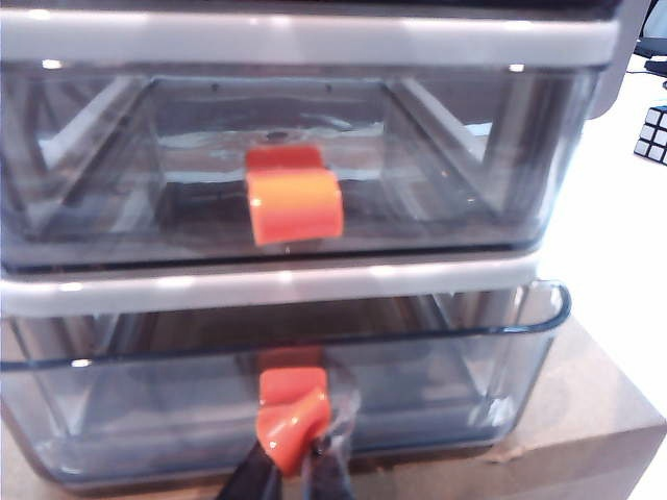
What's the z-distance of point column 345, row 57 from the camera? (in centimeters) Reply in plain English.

The camera sees point column 345, row 57 at a depth of 9.1 centimeters.

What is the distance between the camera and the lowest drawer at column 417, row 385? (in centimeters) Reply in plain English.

Relative to the camera, the lowest drawer at column 417, row 385 sits at a depth of 13.3 centimeters.

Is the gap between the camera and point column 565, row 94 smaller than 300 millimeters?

Yes

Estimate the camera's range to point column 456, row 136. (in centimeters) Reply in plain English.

From where the picture was taken, point column 456, row 136 is about 11.0 centimeters away.

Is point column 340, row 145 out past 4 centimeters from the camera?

Yes

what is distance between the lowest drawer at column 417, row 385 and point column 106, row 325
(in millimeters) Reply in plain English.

The distance from the lowest drawer at column 417, row 385 to point column 106, row 325 is 83 millimeters.

